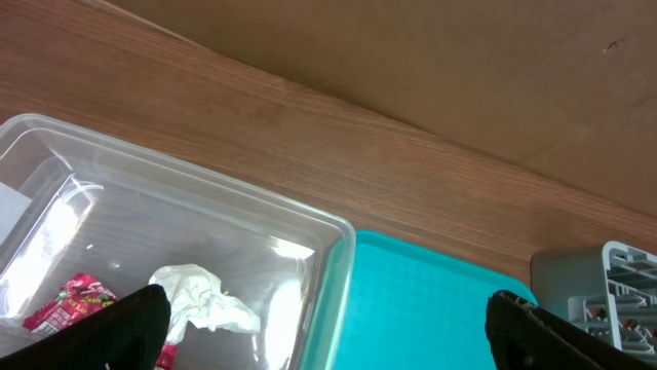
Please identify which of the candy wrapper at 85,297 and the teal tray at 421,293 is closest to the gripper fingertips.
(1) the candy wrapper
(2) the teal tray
(1) the candy wrapper
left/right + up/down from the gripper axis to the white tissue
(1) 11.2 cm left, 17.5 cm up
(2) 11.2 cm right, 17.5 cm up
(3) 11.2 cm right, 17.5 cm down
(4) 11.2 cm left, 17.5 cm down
(4) 11.2 cm left, 17.5 cm down
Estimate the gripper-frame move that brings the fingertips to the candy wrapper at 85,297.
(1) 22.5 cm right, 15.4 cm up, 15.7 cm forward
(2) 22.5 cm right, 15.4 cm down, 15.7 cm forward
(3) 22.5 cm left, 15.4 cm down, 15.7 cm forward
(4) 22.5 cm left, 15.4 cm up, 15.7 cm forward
(3) 22.5 cm left, 15.4 cm down, 15.7 cm forward
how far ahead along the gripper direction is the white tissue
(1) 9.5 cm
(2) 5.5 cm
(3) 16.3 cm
(3) 16.3 cm
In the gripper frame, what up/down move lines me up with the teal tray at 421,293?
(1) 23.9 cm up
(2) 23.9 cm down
(2) 23.9 cm down
